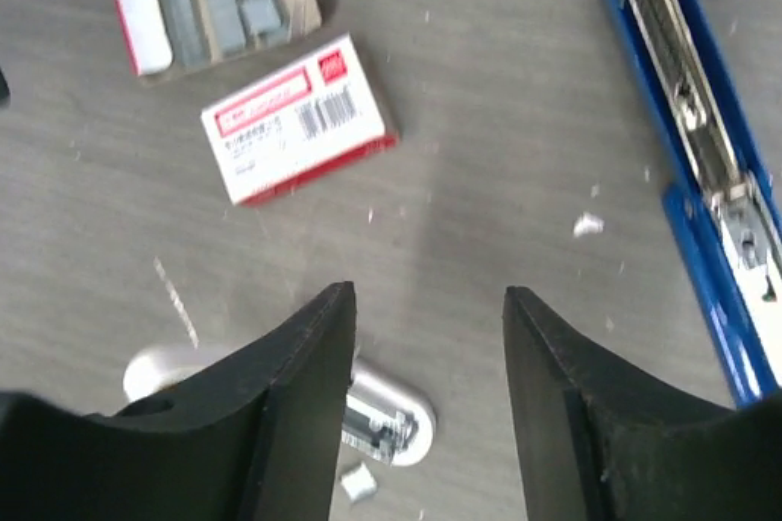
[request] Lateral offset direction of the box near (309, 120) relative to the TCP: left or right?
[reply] Left.
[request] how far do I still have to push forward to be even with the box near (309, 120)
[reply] Looks like 89 mm.
